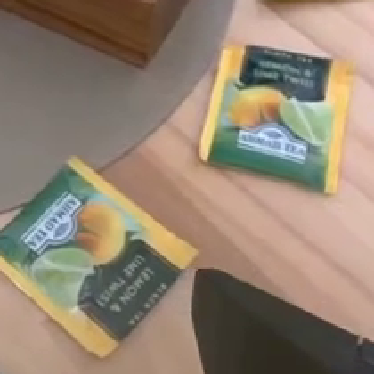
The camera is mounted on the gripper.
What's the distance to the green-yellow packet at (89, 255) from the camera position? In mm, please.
Roughly 262 mm.
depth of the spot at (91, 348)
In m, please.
Roughly 0.246 m.
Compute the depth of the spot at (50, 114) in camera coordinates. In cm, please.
Roughly 29.4 cm.
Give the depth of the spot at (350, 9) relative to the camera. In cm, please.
Roughly 35.1 cm.
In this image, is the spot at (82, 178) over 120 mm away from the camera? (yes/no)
Yes.
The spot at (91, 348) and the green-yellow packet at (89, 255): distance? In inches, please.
Roughly 1.6 in.
